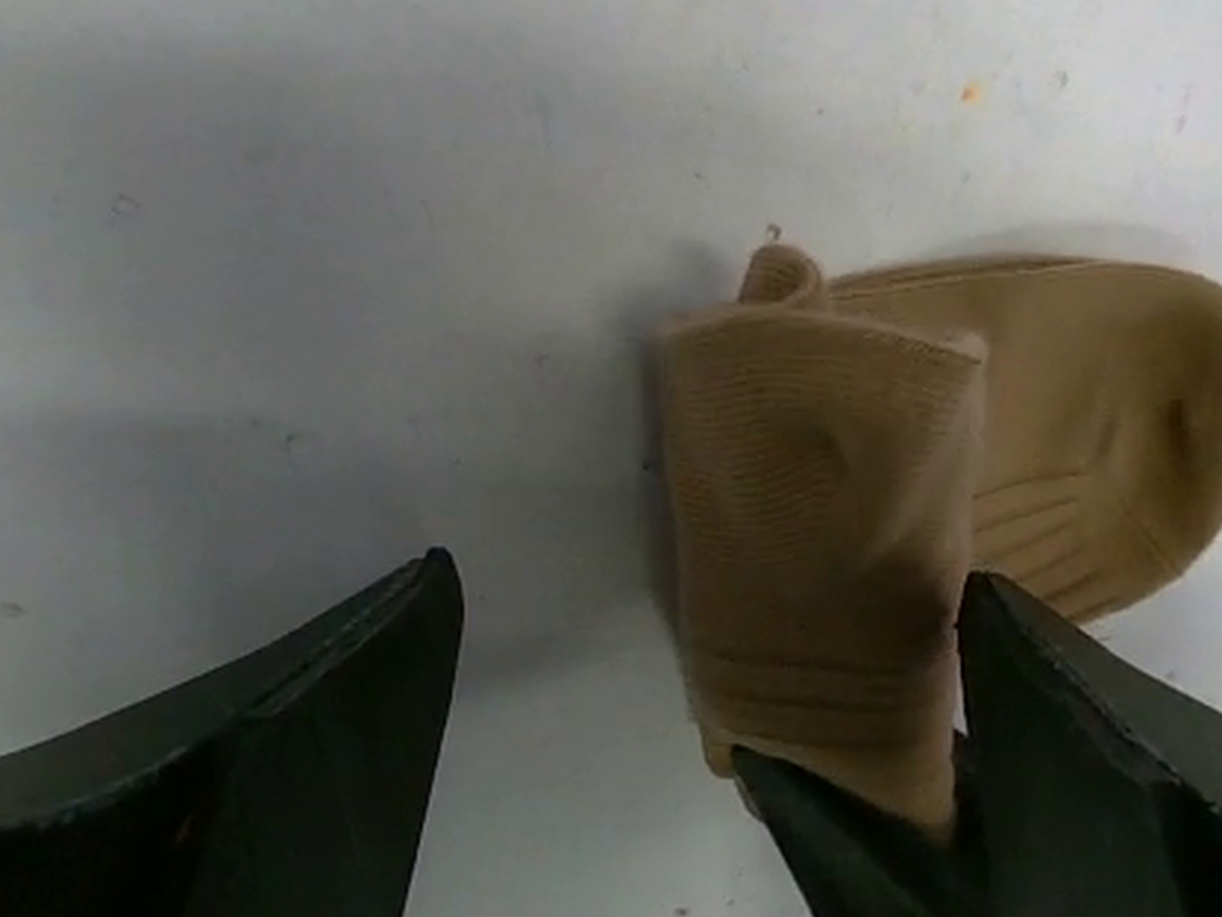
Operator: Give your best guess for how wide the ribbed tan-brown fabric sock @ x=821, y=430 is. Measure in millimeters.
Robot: I'd estimate 40 millimeters.
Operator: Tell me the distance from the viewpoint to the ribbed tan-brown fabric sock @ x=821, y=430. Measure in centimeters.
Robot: 14.7 centimeters from the camera.
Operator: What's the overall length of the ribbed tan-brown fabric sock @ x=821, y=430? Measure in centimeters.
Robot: I'd guess 6.7 centimeters.
